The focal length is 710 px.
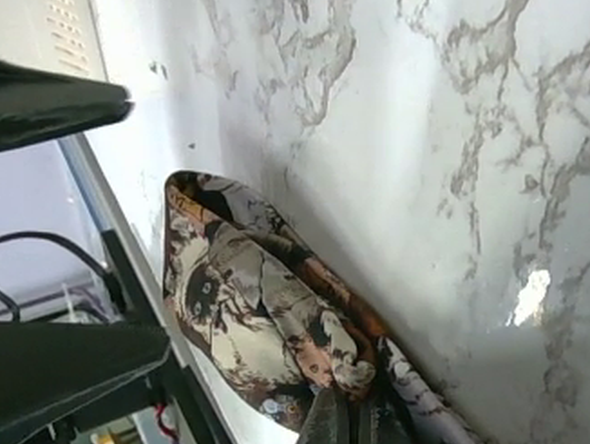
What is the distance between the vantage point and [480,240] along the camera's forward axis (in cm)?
10.3

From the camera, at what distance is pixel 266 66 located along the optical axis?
163 millimetres

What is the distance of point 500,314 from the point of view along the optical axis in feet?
0.337

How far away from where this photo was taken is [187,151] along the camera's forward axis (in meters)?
0.254

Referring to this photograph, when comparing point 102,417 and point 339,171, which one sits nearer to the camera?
point 339,171

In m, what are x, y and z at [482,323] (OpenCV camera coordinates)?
(0.029, 0.016, 0.108)

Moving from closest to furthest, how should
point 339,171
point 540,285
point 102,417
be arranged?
1. point 540,285
2. point 339,171
3. point 102,417

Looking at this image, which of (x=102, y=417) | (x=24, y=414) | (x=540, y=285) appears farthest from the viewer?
(x=102, y=417)

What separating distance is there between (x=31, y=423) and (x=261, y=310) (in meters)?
0.091

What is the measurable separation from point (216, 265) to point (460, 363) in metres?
0.065

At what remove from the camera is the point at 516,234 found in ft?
0.310

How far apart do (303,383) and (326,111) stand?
0.180 ft

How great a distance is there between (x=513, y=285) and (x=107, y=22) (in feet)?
0.852

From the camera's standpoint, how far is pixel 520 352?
0.101 metres

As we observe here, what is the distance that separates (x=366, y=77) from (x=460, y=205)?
0.030m

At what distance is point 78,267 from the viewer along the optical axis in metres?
0.814

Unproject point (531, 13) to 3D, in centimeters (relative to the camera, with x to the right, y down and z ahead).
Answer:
(2.7, -2.4, 8.1)

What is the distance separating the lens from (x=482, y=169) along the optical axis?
0.098 m

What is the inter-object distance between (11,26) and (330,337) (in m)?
0.256

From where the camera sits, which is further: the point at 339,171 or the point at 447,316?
the point at 339,171

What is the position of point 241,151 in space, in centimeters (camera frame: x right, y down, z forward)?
(-1.4, -1.9, 19.7)

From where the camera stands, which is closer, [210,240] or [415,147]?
[415,147]

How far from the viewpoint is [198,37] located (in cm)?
20.4
